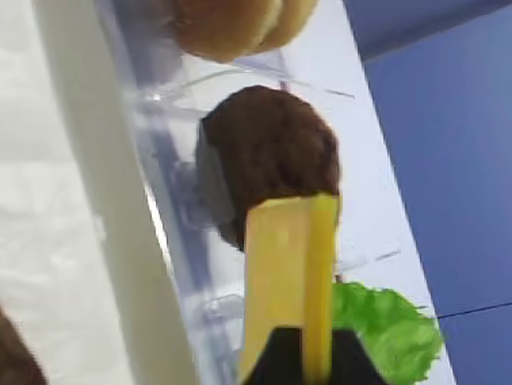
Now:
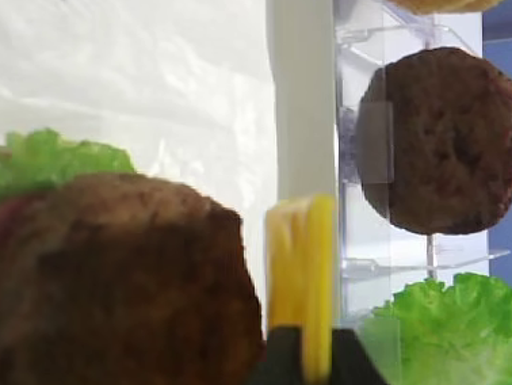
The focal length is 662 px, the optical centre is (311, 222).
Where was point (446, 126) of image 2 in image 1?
[266, 157]
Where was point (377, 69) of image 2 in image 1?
[201, 120]
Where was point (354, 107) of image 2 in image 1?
[190, 159]
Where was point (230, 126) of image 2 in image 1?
[32, 211]
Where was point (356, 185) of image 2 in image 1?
[211, 228]
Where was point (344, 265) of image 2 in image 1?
[214, 305]
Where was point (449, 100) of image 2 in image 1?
[261, 133]
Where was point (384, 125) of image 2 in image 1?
[214, 169]
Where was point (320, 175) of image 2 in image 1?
[143, 232]
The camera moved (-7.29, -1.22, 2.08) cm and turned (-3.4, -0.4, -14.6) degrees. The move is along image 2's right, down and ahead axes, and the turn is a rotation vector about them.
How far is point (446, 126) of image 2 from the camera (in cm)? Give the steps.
Match in image 1: (266, 157)
Lens distortion: small
Corrected for the turn = (266, 157) rotated by (3.4, 0.4, 14.6) degrees = (293, 109)
Parallax in x = 293 - 446 = -153 px
Pixels from centre = 293 - 311 = -18 px
Depth = (focal length * move right - pixels from centre * move ahead) / parallax = (662 * (-7.29) - (-18) * 2.08) / (-153) = (-4825.98 - (-37.44)) / (-153) = -4788.54 / (-153) = 31.3 cm
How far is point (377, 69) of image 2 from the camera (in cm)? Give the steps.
Match in image 1: (201, 120)
Lens distortion: small
Corrected for the turn = (201, 120) rotated by (3.4, 0.4, 14.6) degrees = (239, 56)
Parallax in x = 239 - 377 = -138 px
Pixels from centre = 239 - 311 = -72 px
Depth = (focal length * move right - pixels from centre * move ahead) / parallax = (662 * (-7.29) - (-72) * 2.08) / (-138) = (-4825.98 - (-149.76)) / (-138) = -4676.22 / (-138) = 33.9 cm
